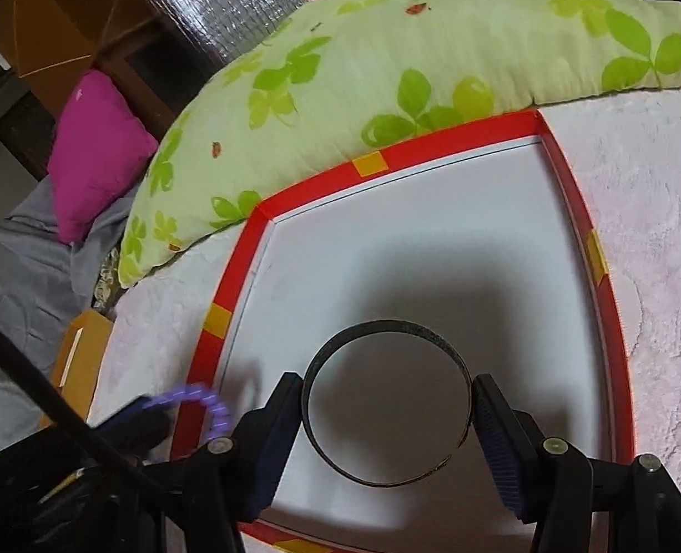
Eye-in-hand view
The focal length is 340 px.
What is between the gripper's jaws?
a thin dark ring
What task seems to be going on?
picking up or placing a ring
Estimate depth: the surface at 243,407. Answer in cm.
22.4 centimetres
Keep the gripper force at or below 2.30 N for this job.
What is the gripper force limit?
2.30 N
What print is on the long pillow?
green leaves
